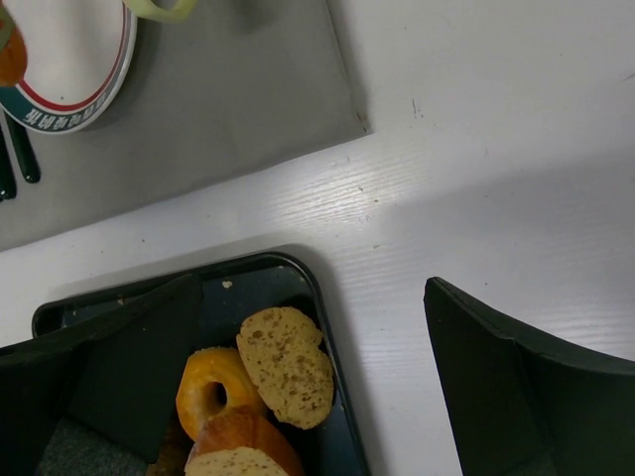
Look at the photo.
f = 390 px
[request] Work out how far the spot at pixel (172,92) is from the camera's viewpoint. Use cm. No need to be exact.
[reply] 31
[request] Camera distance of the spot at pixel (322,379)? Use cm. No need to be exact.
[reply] 31
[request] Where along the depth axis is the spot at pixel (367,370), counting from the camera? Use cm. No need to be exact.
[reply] 31
